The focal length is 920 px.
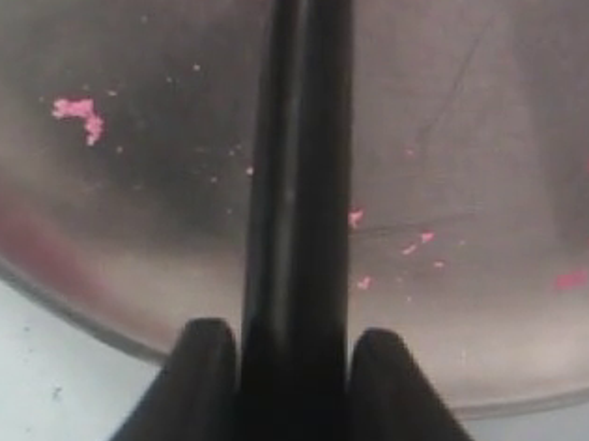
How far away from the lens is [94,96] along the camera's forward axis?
0.163 metres

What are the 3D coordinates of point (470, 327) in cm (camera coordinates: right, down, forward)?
(3.3, 2.0, 17.2)

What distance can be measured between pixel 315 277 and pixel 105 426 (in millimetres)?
84

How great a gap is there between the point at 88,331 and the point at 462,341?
0.068 m

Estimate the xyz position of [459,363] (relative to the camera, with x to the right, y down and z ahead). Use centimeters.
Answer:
(3.1, 2.7, 17.2)

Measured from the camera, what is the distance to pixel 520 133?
17.2cm

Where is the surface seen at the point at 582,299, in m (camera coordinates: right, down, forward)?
(0.054, 0.015, 0.174)

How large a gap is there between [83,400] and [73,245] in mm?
34

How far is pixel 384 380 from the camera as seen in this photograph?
0.102 meters

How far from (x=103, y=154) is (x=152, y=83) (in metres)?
0.015

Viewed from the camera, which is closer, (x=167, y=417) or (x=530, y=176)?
(x=167, y=417)

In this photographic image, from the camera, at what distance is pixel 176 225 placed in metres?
0.167

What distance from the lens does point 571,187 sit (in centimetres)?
17.4

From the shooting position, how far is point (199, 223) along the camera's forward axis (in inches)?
6.58

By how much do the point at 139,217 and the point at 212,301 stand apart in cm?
2.0

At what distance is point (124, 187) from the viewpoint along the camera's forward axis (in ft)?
0.542

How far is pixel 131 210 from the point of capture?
165 mm

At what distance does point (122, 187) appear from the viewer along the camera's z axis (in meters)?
0.165

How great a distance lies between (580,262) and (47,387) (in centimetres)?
10.4

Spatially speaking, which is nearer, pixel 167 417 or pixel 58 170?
pixel 167 417
